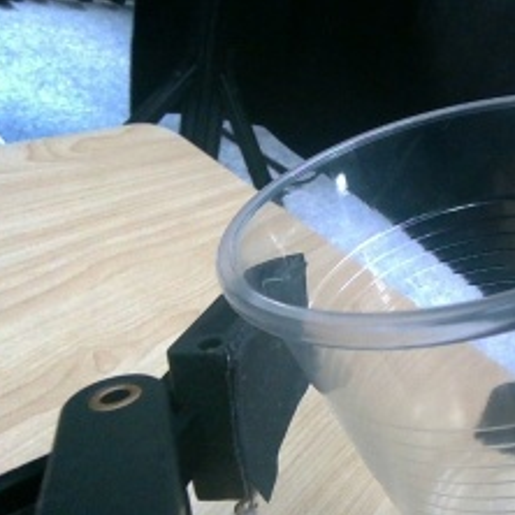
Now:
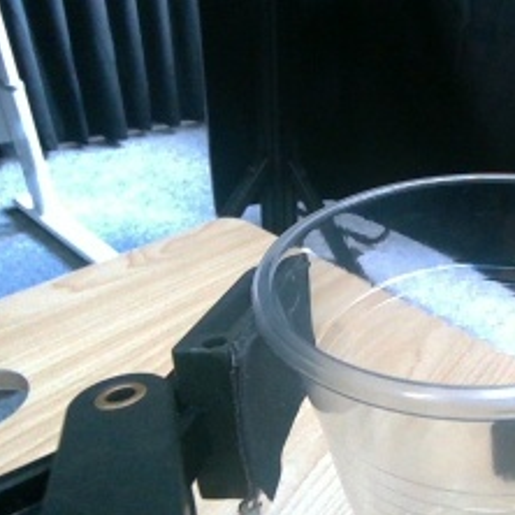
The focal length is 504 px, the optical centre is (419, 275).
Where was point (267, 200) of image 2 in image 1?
[190, 112]
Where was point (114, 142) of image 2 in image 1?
[5, 2]
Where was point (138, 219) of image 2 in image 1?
[27, 100]
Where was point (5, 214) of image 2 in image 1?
out of view
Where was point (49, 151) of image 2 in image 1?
out of view
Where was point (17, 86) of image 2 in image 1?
out of view
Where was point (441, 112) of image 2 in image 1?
[395, 58]
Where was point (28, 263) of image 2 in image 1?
out of view
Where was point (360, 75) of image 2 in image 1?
out of view
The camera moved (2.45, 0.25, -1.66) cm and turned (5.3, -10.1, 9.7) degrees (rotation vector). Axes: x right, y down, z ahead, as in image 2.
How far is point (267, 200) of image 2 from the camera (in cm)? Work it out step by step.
In image 1: (190, 112)
Lens distortion: small
With the camera's turn undone = (190, 112) rotated by (-5.3, 10.1, -9.7) degrees = (276, 201)
Shift in x = 276 - 267 = 9 px, too small to triangulate
Estimated depth ≈ 141.0 cm
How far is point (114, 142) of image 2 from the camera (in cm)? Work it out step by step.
In image 1: (5, 2)
Lens distortion: small
With the camera's turn undone = (5, 2) rotated by (-5.3, 10.1, -9.7) degrees = (118, 142)
Shift in x = 118 - 114 = 4 px, too small to triangulate
Estimated depth ≈ 200.5 cm
